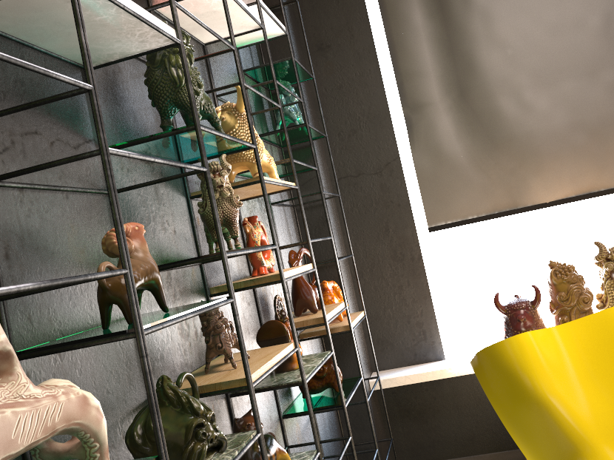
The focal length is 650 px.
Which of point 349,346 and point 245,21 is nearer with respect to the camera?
point 245,21

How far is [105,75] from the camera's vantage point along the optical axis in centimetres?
182

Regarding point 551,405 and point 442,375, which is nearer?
point 551,405

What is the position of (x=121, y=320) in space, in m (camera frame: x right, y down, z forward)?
(-0.44, 0.22, 1.58)

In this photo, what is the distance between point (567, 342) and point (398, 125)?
6.62 ft

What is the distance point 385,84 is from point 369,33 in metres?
0.32

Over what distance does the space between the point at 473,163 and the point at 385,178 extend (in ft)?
1.71

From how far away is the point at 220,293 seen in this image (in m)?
2.19

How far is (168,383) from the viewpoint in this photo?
1333 mm

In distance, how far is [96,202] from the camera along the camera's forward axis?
1.64 m

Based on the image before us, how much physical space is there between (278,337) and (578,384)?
44.1 inches

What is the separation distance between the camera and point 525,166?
3678 millimetres

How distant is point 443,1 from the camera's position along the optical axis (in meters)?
3.77

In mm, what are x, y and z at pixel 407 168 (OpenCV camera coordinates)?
(640, -387, 4124)

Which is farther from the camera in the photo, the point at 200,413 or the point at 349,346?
the point at 349,346

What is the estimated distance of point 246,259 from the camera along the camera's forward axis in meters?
2.68

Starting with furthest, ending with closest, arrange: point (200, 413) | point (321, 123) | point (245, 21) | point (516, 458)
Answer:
1. point (321, 123)
2. point (516, 458)
3. point (245, 21)
4. point (200, 413)

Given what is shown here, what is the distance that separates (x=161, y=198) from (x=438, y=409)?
2.46 meters

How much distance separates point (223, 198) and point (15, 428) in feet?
3.44

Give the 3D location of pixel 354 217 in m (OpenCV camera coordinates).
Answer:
(0.29, -0.07, 3.92)

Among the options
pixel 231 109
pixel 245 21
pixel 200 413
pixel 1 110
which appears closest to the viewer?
pixel 1 110

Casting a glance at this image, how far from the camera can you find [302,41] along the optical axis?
397 cm

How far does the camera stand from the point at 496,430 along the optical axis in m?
3.76
